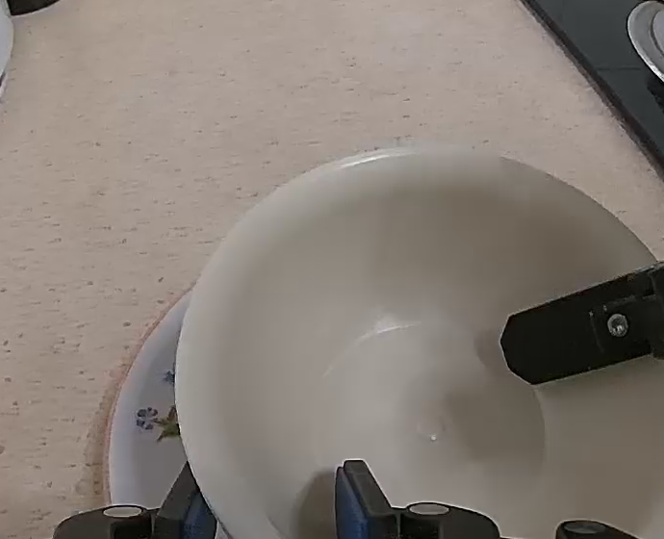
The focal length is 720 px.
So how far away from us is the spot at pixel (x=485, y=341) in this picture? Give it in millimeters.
182mm
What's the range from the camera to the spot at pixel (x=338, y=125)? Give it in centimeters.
36.1cm
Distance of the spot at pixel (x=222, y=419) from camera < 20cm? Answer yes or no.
Yes
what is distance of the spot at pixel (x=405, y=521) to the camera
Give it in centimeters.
10.8cm
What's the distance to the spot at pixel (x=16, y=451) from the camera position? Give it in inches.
9.2in
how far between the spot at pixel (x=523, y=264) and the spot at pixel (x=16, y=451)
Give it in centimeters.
18.2cm
